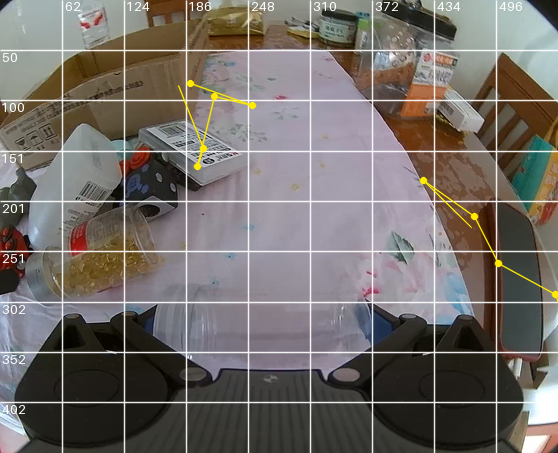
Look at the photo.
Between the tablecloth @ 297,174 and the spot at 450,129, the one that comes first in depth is the tablecloth @ 297,174.
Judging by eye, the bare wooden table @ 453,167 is twenty-three centimetres from the camera.
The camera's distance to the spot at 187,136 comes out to twenty centimetres.
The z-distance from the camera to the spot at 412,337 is seven centimetres.
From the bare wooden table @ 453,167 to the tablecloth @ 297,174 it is eighteen centimetres.
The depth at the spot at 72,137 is fourteen centimetres.
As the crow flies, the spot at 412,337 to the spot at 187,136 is twenty-one centimetres.
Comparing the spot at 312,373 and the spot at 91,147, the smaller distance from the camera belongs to the spot at 312,373.
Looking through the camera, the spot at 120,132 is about twenty-two centimetres away.
